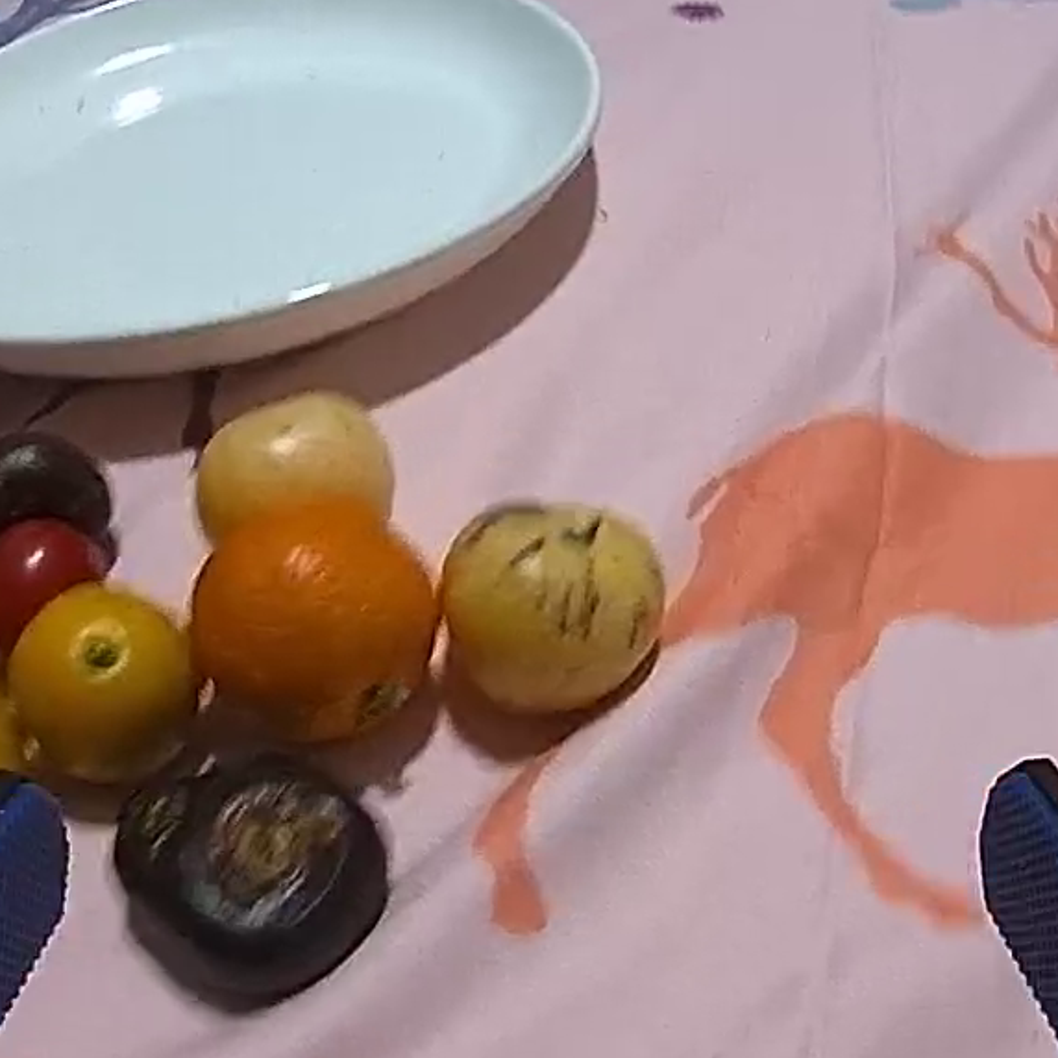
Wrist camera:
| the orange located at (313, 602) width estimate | 4.4 cm |
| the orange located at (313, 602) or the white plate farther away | the white plate |
